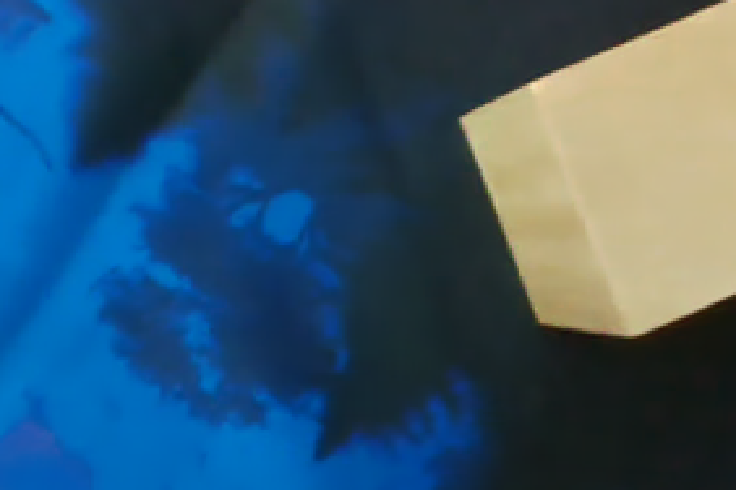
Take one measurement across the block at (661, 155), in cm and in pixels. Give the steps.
Physical size: about 5.8 cm
Edges: (616, 47), (722, 299)
Apparent size = sqrt((722 - 616)^2 + (299 - 47)^2) = 273 px
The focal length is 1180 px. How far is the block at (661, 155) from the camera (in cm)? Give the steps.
Distance from the camera = focal length * physical size / apparent size = 1180 * 5.8 / 273 = 25.1 cm
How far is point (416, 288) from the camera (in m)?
0.309
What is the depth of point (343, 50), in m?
0.307
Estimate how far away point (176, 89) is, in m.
0.305
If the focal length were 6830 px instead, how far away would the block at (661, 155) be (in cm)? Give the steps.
Distance from the camera = focal length * physical size / apparent size = 6830 * 5.8 / 273 = 145.1 cm
